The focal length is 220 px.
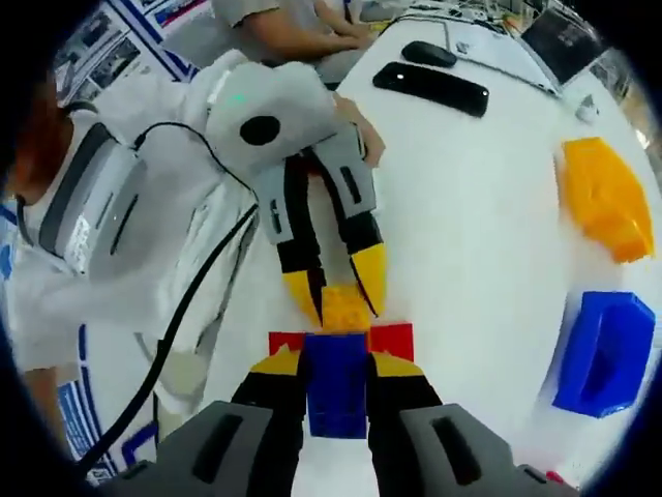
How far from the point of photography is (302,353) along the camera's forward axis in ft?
0.330

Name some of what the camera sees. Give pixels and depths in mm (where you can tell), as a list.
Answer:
- yellow block (343,307): 148 mm
- red block (392,339): 141 mm
- blue block (336,380): 96 mm
- yellow bin (607,199)

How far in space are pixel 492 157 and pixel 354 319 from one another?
9.05 inches

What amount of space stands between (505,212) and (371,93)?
9.37 inches

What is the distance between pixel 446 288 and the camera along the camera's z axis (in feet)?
0.553

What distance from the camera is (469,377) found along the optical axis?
0.458ft

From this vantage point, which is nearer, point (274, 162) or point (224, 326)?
point (274, 162)

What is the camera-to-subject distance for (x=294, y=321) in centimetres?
19.6

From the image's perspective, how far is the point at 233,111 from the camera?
8.6cm

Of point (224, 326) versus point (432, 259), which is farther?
point (224, 326)

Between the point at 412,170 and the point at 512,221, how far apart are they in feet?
0.391

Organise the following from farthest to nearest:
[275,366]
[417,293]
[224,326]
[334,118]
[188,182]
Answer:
[188,182] > [224,326] > [417,293] > [334,118] > [275,366]

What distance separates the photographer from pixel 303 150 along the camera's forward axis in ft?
0.485

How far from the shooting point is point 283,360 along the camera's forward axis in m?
0.088

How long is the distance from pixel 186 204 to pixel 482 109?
49.3 cm

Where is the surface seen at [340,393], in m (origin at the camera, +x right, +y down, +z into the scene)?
(0.002, 0.073, 0.094)

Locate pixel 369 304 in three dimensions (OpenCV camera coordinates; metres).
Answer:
(0.023, 0.037, 0.143)

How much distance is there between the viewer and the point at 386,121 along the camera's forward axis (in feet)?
0.760
